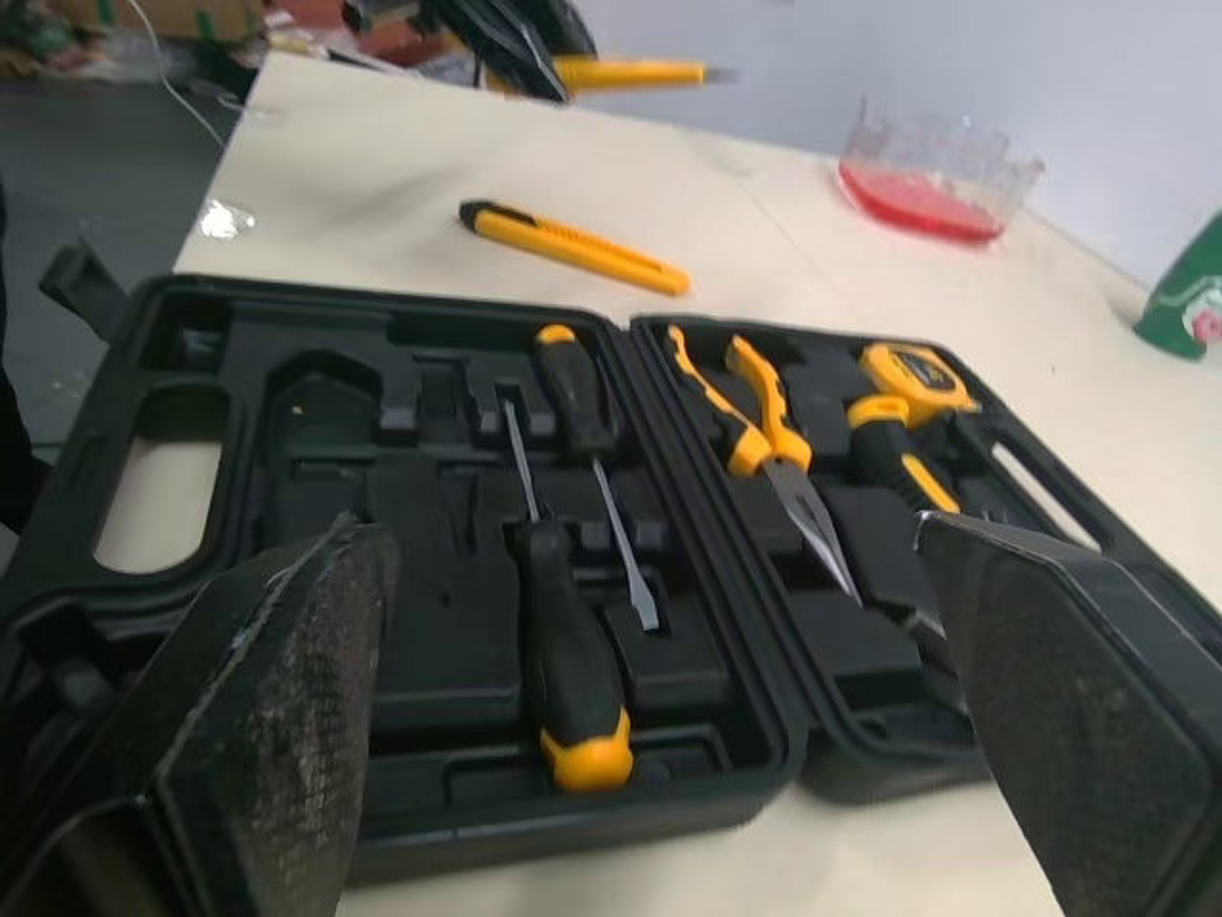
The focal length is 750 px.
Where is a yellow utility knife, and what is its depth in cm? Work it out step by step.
Location: (575, 247)
Opposite edges: (461, 211), (691, 284)
Apparent size = √((691 − 461)² + (284 − 211)²) = 241 px
Physical size ≈ 14.6 cm
Depth = focal length × physical size ÷ apparent size = 750 × 14.6 ÷ 241 = 45.4 cm
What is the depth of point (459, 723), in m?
0.19
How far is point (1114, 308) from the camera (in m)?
0.64
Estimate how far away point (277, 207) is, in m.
0.42
